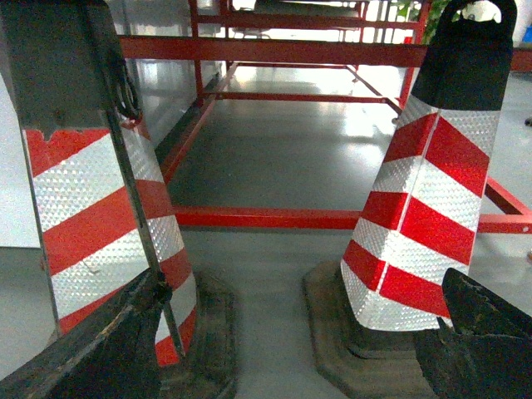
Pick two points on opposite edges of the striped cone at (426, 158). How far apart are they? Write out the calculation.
True size ≈ 16.2 cm
Edges: (390, 144), (484, 182)
Size in the image = √((484 − 390)² + (182 − 144)²) = 101 px
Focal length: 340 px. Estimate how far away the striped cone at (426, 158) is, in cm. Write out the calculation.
Depth = focal length × true size / size in the image = 340 × 16.2 / 101 = 54.5 cm
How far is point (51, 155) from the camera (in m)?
0.398
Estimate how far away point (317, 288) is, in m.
0.839
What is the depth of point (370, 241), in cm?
64.5
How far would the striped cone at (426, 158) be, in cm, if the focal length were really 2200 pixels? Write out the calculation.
Depth = focal length × true size / size in the image = 2200 × 16.2 / 101 = 352.9 cm
